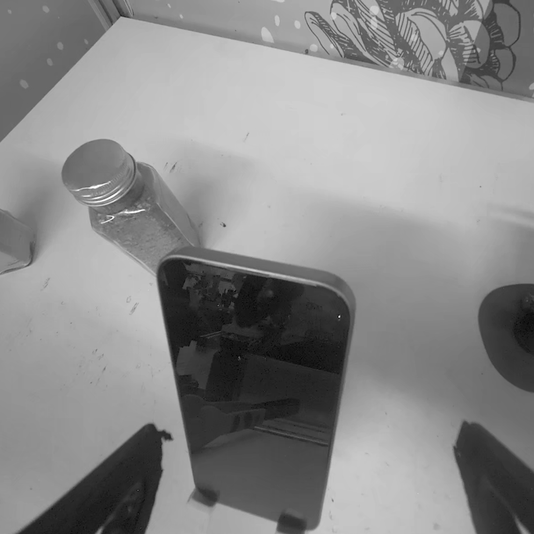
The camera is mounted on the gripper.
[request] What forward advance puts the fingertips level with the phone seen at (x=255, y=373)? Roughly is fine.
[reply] 1 inch
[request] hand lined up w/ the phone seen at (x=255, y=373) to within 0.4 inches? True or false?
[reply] False
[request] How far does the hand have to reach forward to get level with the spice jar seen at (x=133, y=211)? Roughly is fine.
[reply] 6 inches
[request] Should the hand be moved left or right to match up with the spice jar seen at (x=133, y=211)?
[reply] Left
